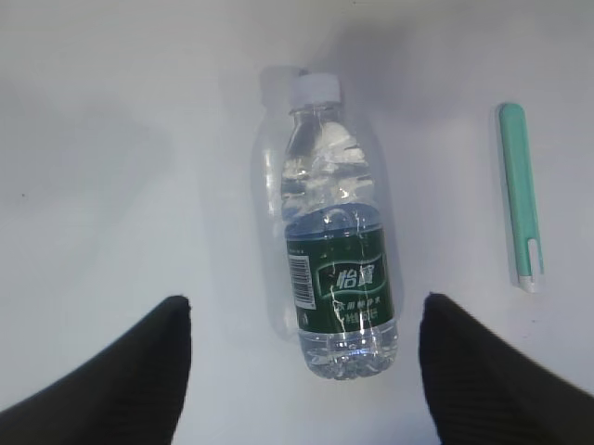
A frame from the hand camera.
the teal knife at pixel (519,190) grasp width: 0.6 in.
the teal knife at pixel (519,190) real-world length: 5.2 in.
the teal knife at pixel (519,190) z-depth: 12.2 in.
